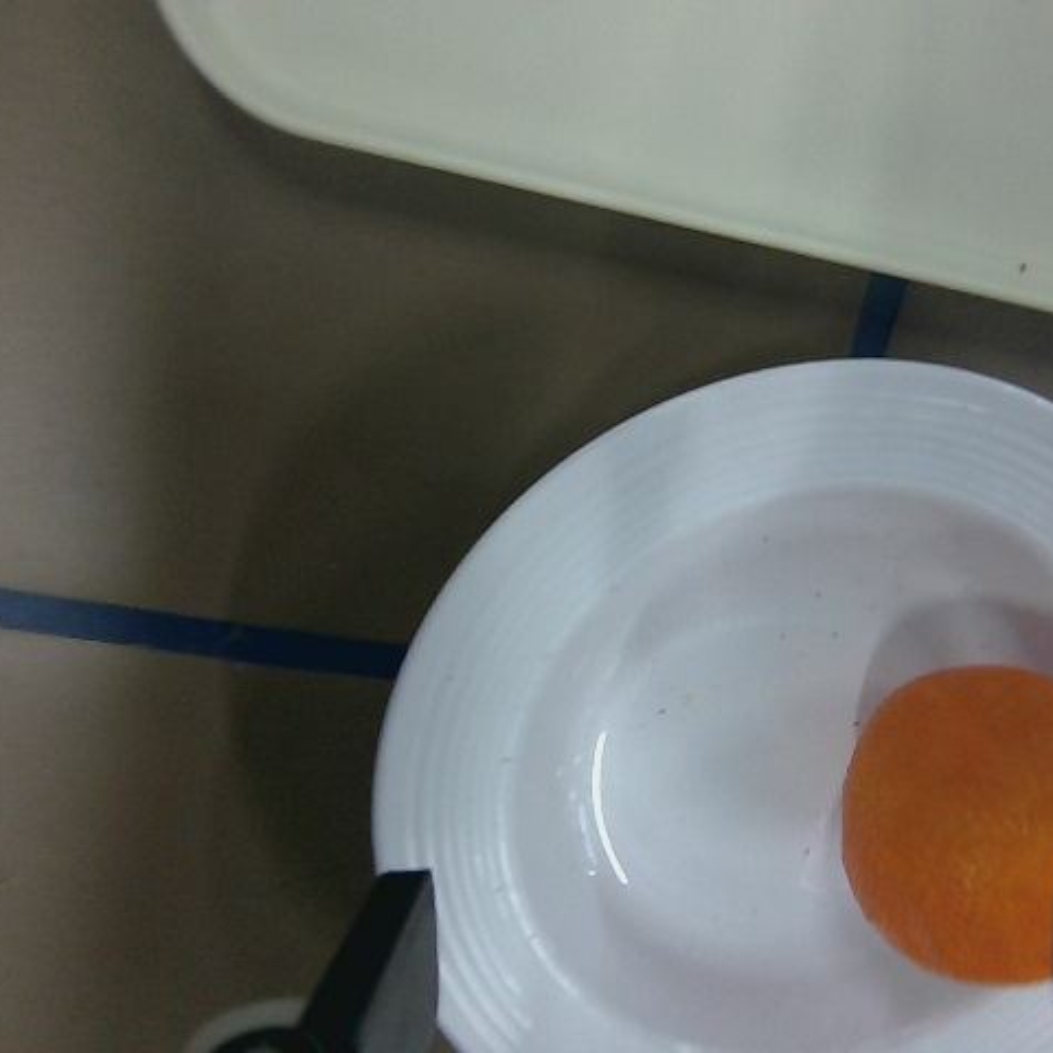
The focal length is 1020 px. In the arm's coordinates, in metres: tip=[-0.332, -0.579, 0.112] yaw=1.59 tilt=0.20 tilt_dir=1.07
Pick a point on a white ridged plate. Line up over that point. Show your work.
White ridged plate: at (639, 681)
Where the gripper would land: (642, 681)
Error right in the image ≈ 0.000 m
Error up in the image ≈ 0.000 m
Image right, in the arm's axes = (cos(yaw), sin(yaw)) = (cos(1.59), sin(1.59)) = (-0.019, 1.000)
Image up, in the arm's axes = (-sin(yaw), cos(yaw)) = (-1.000, -0.019)
Move = error right × image right + error up × image up = 0.000 × (-0.019, 1.000) + 0.000 × (-1.000, -0.019) = (0.000, 0.000) m
Target = tip + move = (-0.332, -0.579) + (0.000, 0.000) = (-0.332, -0.579) m
Length of the move = √(0.000² + 0.000²) = 0.000 m
Already lined up (within 0.02 m)? 0.000 < 0.02, so yes
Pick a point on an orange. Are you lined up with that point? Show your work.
Orange: at (990, 779)
Where the gripper would land: (642, 681)
Error right in the image ≈ 0.069 m
Error up in the image ≈ -0.010 m
Image right, in the arm's axes = (cos(yaw), sin(yaw)) = (cos(1.59), sin(1.59)) = (-0.019, 1.000)
Image up, in the arm's axes = (-sin(yaw), cos(yaw)) = (-1.000, -0.019)
Move = error right × image right + error up × image up = 0.069 × (-0.019, 1.000) + (-0.010) × (-1.000, -0.019) = (0.009, 0.069) m
Target = tip + move = (-0.332, -0.579) + (0.009, 0.069) = (-0.323, -0.510) m
Length of the move = √(0.009² + 0.069²) = 0.070 m
Lined up (within 0.02 m)? 0.070 ≥ 0.02, so no
